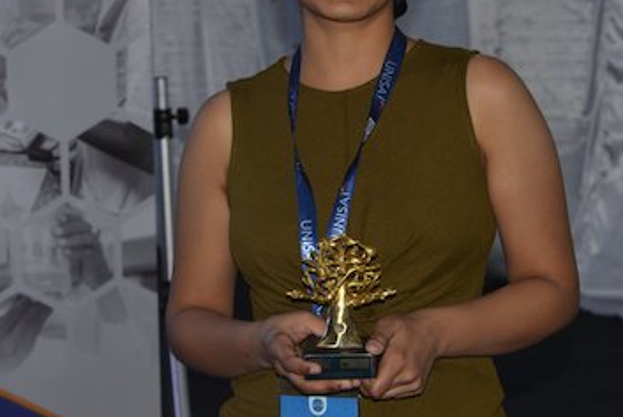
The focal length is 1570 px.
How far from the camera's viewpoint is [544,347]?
5804 millimetres

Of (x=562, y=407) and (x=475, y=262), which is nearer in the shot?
(x=475, y=262)

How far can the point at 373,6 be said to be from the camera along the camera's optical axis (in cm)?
165

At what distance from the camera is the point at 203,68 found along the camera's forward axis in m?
7.90

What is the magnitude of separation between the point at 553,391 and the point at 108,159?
2.52 meters

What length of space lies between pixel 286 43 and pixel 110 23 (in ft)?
15.5

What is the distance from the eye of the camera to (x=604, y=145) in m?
6.50

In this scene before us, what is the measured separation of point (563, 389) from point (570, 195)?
1633 millimetres

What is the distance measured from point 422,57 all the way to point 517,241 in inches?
8.7

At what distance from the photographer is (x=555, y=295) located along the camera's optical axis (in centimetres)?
163

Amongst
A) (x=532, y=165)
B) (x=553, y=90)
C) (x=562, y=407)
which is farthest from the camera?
(x=553, y=90)

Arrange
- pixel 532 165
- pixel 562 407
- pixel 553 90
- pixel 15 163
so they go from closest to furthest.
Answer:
pixel 532 165 < pixel 15 163 < pixel 562 407 < pixel 553 90

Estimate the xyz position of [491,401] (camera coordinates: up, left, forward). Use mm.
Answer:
(-197, -184, 1600)

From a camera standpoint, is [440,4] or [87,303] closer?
[87,303]

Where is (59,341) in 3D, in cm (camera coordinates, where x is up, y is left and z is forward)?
(-25, 48, 302)

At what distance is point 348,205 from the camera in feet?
5.22

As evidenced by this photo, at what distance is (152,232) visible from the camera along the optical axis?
307cm

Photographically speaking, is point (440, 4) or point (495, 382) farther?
point (440, 4)

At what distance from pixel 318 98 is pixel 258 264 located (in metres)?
0.19

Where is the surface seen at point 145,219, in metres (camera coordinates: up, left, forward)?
(-0.02, 0.32, 3.05)

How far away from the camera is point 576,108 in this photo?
6543 millimetres

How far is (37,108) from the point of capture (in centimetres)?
297

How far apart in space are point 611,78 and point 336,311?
513 centimetres
